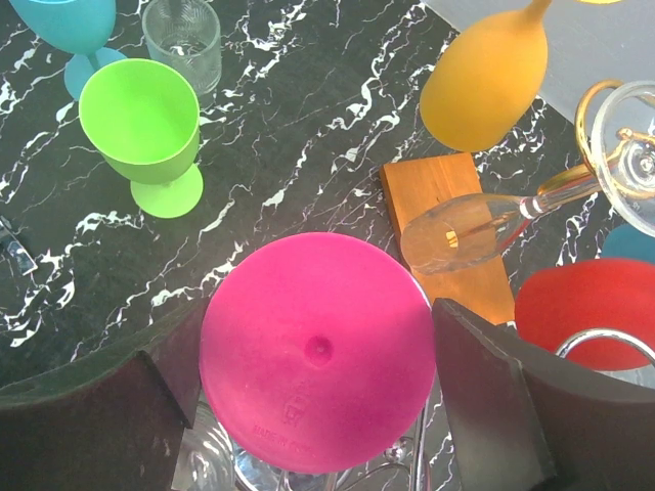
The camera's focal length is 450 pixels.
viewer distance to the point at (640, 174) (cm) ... 18.8
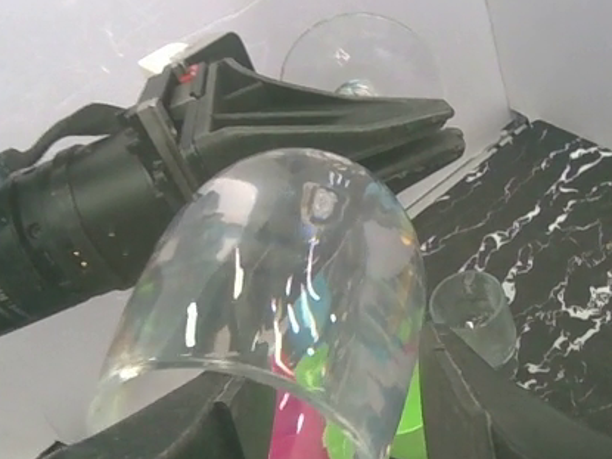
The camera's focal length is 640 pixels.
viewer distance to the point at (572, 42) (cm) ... 71.9
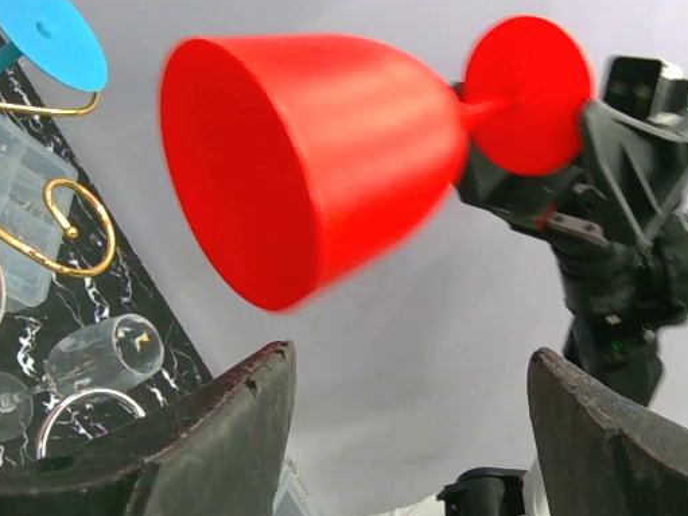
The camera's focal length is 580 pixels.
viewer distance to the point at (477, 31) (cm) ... 68.5
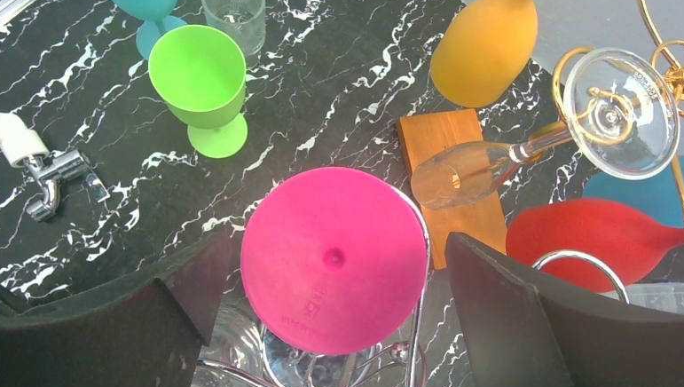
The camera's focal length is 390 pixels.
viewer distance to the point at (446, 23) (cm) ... 60.4
